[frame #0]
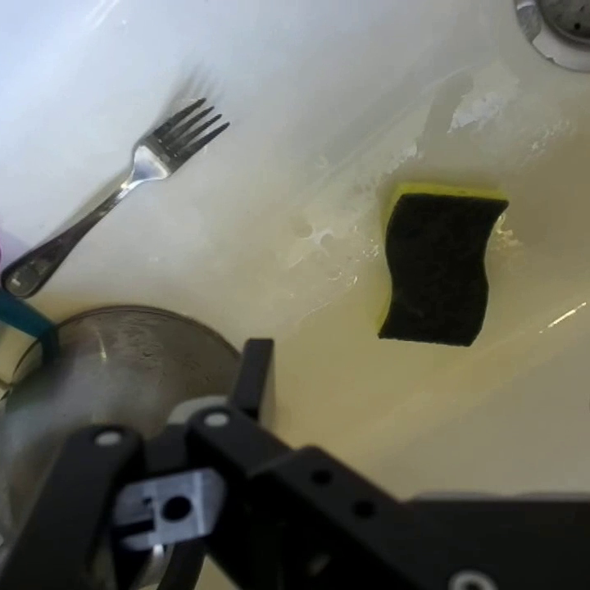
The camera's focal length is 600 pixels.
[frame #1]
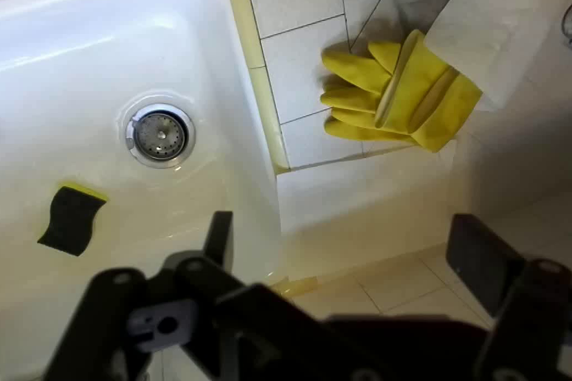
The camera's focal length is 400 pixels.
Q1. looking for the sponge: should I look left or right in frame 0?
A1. right

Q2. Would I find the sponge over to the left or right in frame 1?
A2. left

